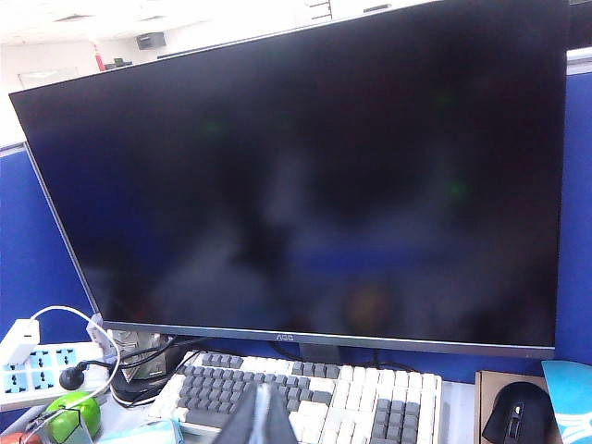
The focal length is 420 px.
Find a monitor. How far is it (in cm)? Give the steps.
Location: (305, 185)
Edge pixels: (41, 173), (561, 173)
Size in the image = 561 - 41 = 520 px
Physical size ≈ 58.9 cm
Depth = focal length × physical size / size in the image = 420 × 58.9 / 520 = 47.6 cm
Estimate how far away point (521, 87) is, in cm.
35.2
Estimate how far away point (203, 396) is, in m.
0.666
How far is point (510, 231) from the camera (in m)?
0.412
